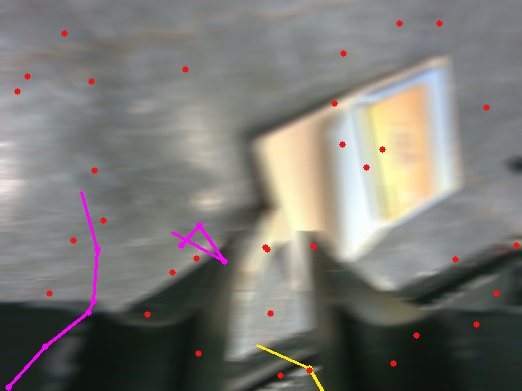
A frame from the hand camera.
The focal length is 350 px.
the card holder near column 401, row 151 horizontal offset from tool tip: right 8.5 centimeters
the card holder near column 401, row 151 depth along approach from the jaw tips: 9.3 centimeters
